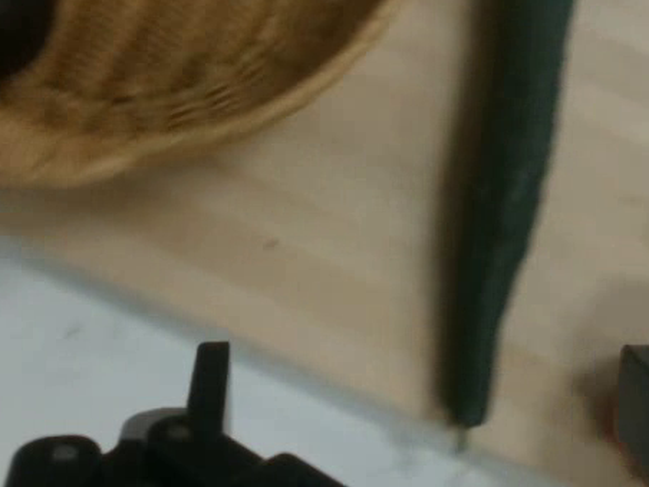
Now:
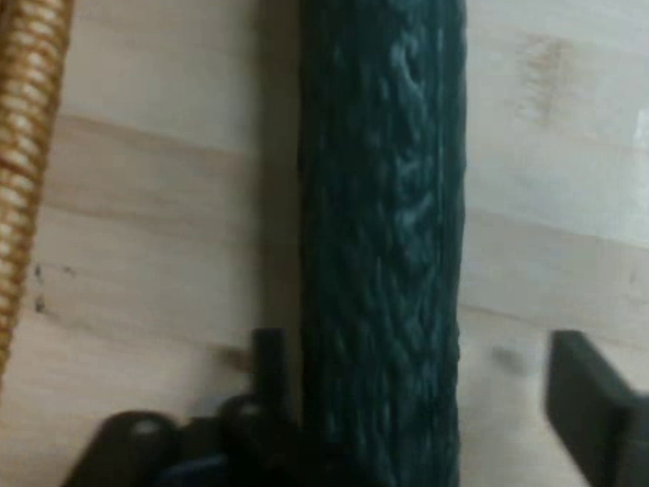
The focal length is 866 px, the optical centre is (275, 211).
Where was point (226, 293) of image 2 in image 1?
[442, 33]
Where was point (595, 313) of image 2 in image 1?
[619, 79]
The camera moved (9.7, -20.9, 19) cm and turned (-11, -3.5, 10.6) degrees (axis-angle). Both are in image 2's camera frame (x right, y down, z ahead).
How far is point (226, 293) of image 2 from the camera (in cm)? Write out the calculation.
Match in image 1: (442, 33)
Lens distortion: small
Without the rotation = (442, 33) rotated by (11, 3.5, -10.6) degrees = (455, -188)
Disparity in y = -188 - 293 = -481 px
Pixels from centre = -188 - 211 = -399 px
Depth = (focal length * move down - pixels from centre * move ahead) / disparity = (866 * (-20.9) - (-399) * 19) / (-481) = (-18099.4 - (-7581)) / (-481) = -10518.4 / (-481) = 21.9 cm
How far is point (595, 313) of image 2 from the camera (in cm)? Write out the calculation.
Match in image 1: (619, 79)
Lens distortion: small
Without the rotation = (619, 79) rotated by (11, 3.5, -10.6) degrees = (655, -177)
Disparity in y = -177 - 313 = -490 px
Pixels from centre = -177 - 211 = -388 px
Depth = (focal length * move down - pixels from centre * move ahead) / disparity = (866 * (-20.9) - (-388) * 19) / (-490) = (-18099.4 - (-7372)) / (-490) = -10727.4 / (-490) = 21.9 cm
